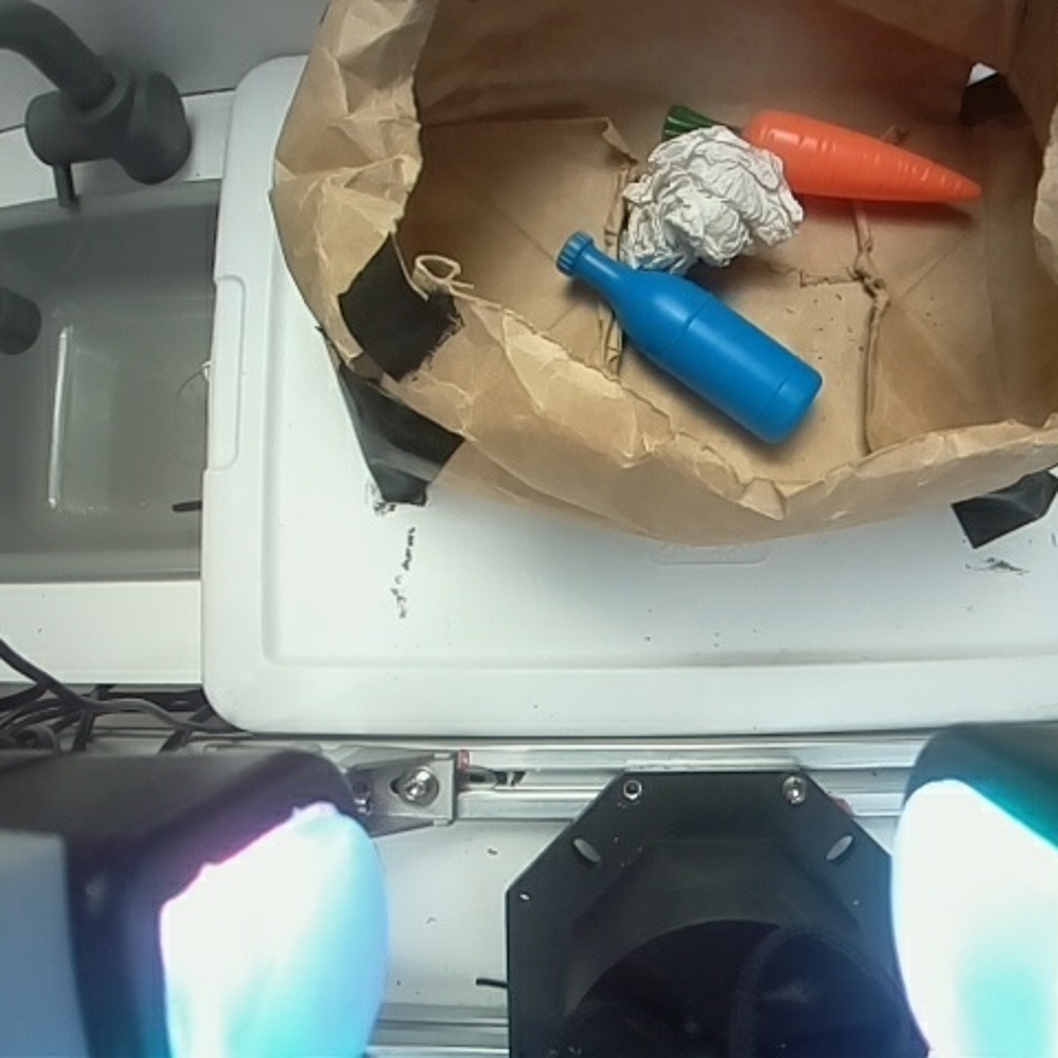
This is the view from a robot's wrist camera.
- Tell me which of the grey sink and the carrot sits nearer to the lens.
- The carrot sits closer.
- Q: distance between the dark faucet at pixel [73, 102] and the grey sink at pixel [73, 417]? Measure in cm.
- I get 14.1 cm.
- Measure the blue plastic bottle for me, longest side. Measure in cm.
- It's 11.3 cm long.
- Could a parallel gripper set to 7 cm close around the blue plastic bottle?
- Yes.
- What's the length of the vector from the crumpled white paper ball at pixel [710, 197] to the carrot at pixel [860, 159]? Measure in cm.
- roughly 6.9 cm
- What gripper opening do I need for the crumpled white paper ball? Measure in cm.
- About 6.4 cm, judging by the image.
- What's the distance from my viewpoint to the white tray? Measure in cm.
- About 28.6 cm.
